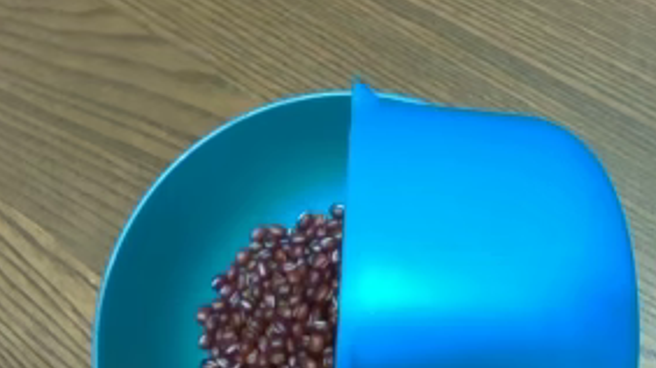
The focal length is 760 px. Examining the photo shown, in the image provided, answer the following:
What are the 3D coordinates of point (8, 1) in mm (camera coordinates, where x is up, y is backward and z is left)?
(107, -450, 187)

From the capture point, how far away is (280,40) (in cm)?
41.5

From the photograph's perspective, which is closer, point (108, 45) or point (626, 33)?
point (626, 33)

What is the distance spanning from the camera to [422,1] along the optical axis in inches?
16.24

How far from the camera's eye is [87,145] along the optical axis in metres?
0.407

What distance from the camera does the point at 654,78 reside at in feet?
1.237

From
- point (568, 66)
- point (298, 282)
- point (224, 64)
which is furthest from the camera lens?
point (224, 64)

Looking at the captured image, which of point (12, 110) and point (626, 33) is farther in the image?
point (12, 110)

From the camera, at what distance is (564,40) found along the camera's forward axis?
1.286ft

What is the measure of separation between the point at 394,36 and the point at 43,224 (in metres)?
0.209

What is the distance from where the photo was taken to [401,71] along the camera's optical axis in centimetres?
39.9

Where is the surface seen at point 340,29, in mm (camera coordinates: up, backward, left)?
(84, -413, -7)

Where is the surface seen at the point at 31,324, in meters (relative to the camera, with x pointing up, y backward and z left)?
(-0.070, -0.375, 0.146)

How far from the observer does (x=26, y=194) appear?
1.318ft

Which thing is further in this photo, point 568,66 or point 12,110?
point 12,110

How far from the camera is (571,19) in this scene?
396mm

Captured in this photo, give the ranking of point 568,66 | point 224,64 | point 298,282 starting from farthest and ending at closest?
point 224,64 > point 568,66 > point 298,282

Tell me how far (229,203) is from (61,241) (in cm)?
12.6

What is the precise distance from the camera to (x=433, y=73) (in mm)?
395

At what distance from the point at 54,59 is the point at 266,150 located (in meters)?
0.193

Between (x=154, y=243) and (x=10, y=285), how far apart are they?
138 mm

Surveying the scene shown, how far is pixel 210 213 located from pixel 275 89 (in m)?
0.118

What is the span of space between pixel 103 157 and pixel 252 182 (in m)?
0.129
